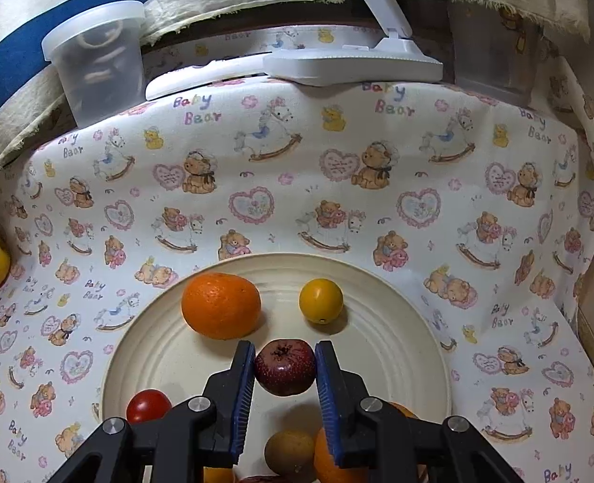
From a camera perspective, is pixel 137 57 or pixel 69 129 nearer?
pixel 137 57

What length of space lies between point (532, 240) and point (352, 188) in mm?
165

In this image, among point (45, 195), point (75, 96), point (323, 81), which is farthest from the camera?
point (45, 195)

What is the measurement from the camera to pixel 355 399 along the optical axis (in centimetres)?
8.0

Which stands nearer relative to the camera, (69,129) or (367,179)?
(367,179)

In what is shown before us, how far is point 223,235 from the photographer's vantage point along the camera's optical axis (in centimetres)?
24.2

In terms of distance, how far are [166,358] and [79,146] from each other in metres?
0.197

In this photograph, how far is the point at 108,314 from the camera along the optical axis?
0.679ft

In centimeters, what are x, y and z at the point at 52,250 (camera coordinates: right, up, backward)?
(-29.7, 0.0, -26.1)

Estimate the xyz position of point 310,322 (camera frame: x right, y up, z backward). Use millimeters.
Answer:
(9, -53, -186)

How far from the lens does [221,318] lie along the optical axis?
6.26 inches

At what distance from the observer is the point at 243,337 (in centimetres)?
17.9

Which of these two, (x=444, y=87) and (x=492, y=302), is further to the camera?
(x=492, y=302)

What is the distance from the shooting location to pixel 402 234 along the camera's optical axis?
0.224m

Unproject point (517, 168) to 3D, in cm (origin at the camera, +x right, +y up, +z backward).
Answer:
(17.5, 6.4, -17.6)

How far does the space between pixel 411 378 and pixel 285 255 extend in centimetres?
12.3

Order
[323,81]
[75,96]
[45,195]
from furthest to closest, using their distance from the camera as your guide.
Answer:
[45,195]
[75,96]
[323,81]

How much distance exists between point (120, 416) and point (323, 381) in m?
0.126

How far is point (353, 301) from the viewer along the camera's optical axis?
191mm

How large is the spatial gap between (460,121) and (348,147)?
0.088m

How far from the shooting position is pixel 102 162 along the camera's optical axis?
20.1cm

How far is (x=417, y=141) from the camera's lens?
0.186m

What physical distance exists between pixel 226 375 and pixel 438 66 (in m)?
0.243
